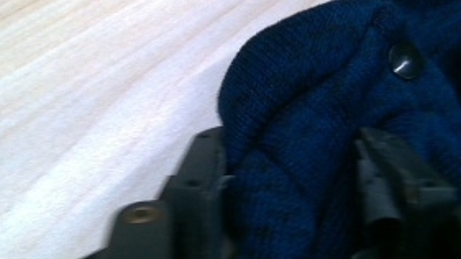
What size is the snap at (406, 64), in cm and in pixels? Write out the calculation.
Actual span ~ 1.1 cm
Edge pixels: (406, 43), (406, 79)
Span in pixels = 79 - 43 = 36 px
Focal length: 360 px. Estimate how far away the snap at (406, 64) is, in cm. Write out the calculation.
Depth = focal length * actual span / span in pixels = 360 * 1.1 / 36 = 11.0 cm
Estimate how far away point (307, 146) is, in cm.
8.7
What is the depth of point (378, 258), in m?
0.079
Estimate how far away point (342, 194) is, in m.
0.088
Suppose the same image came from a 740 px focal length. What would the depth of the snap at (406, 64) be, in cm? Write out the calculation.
Depth = focal length * actual span / span in pixels = 740 * 1.1 / 36 = 22.6 cm
